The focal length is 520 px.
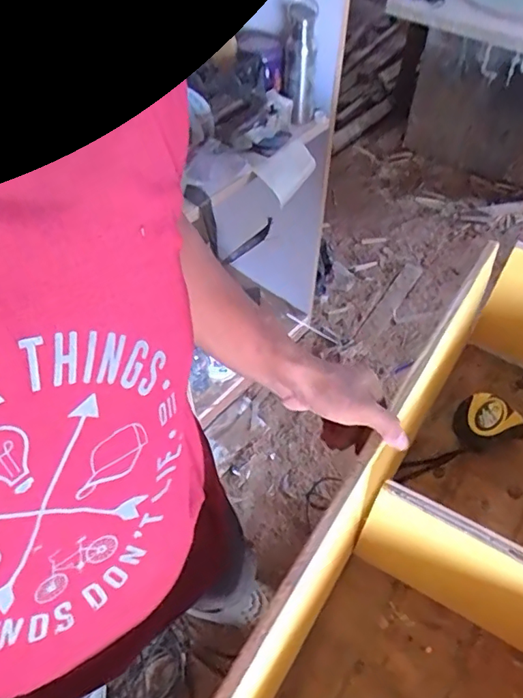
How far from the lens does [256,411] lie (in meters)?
1.735

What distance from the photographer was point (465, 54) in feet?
8.051

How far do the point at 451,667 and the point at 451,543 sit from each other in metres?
0.194

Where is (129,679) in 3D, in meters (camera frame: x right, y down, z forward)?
(-0.329, 0.822, 1.280)

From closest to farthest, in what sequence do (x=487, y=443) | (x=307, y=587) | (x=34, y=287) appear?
(x=34, y=287), (x=307, y=587), (x=487, y=443)

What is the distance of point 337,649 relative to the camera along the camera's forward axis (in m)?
0.585

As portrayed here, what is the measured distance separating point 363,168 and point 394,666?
8.531 feet

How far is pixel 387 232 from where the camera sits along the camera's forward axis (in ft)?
7.951

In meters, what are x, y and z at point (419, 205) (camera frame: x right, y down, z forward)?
(0.798, -0.724, 2.619)

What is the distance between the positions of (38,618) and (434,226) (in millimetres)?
2512

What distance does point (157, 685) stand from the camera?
1276 mm

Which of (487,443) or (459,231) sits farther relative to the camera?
(459,231)

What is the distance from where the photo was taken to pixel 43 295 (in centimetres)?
24.0

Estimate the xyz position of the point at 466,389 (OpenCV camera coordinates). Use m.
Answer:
(0.324, 0.065, 0.813)

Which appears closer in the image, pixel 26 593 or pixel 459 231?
pixel 26 593

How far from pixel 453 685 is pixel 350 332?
1476 mm

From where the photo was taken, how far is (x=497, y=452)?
724 millimetres

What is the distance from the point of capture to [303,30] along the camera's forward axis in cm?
114.8

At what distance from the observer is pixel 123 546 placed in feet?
1.158

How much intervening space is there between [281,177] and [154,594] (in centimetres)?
104.0

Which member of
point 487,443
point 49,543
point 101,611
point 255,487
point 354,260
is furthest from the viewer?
point 354,260

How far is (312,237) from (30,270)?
1.402 metres

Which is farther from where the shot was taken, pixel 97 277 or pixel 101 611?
pixel 101 611
